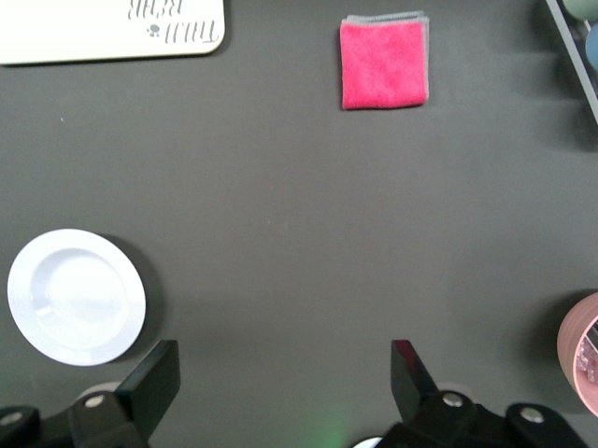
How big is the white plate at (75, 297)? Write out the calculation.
True size ~ 22.5 cm
Opposite edges: (24, 246), (128, 349)
Size in the image = sqrt((128 - 24)**2 + (349 - 246)**2) = 146 px
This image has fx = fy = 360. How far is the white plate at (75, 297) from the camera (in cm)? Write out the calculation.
Depth = focal length * true size / size in the image = 360 * 22.5 / 146 = 55.5 cm
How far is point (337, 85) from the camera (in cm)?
52.0
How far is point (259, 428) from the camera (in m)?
0.605
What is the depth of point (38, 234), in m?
0.583
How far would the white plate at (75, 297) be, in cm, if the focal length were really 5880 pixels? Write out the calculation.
Depth = focal length * true size / size in the image = 5880 * 22.5 / 146 = 906.2 cm
